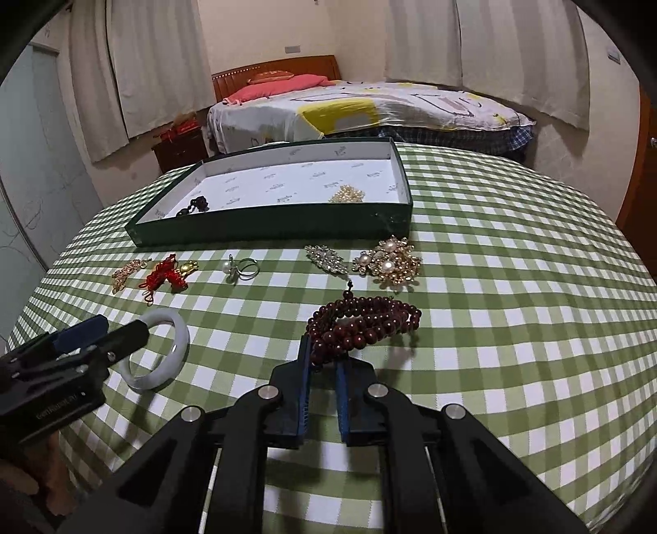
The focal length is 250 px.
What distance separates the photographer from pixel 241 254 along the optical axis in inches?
8.58

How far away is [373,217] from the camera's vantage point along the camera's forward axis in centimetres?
19.1

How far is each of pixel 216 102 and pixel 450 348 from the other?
8.554 ft

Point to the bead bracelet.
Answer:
[366, 329]

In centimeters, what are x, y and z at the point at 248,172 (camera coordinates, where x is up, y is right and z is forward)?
(17.8, -11.9, 37.3)

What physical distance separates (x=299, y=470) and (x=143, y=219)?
34.2cm

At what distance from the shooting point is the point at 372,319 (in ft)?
0.349

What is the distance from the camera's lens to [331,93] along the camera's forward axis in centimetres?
76.7

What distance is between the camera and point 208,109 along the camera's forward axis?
1.820 meters

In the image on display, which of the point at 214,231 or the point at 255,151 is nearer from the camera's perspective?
the point at 214,231

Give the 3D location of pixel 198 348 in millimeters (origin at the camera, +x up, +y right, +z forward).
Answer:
(-46, -83, 153)

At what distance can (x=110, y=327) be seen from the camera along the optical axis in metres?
0.175

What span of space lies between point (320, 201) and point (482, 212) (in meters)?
0.180

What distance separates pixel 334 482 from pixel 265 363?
0.079 metres

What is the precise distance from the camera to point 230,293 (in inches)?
7.31

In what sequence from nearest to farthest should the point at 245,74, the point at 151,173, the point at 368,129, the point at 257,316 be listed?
the point at 257,316
the point at 368,129
the point at 245,74
the point at 151,173

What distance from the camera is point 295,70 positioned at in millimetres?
1939

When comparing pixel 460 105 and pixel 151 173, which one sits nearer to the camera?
pixel 460 105
